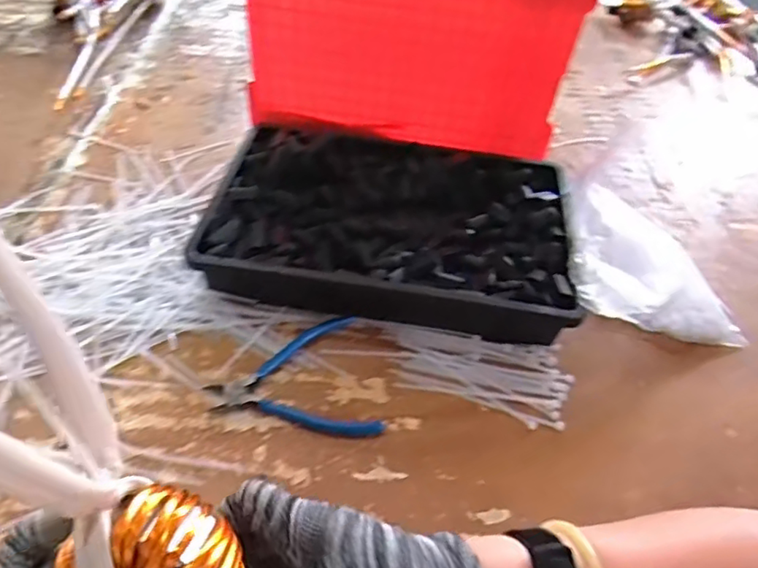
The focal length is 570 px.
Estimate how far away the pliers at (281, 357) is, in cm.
50.5
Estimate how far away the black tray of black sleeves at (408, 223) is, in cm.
61.0
